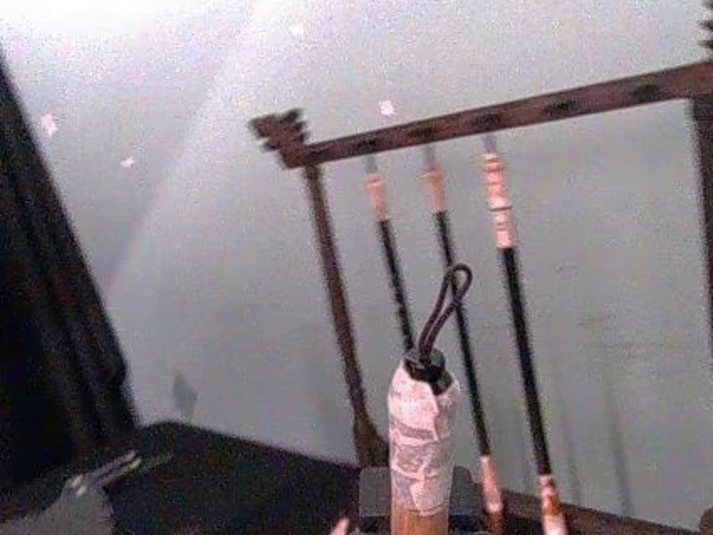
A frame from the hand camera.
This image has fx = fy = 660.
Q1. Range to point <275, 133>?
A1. 45.8cm

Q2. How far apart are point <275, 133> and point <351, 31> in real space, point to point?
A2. 14.3cm

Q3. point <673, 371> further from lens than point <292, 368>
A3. no

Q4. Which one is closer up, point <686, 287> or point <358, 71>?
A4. point <686, 287>

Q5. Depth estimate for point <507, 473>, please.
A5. 58.3cm

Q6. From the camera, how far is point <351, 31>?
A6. 54.4cm

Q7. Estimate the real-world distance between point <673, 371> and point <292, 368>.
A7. 42.5cm

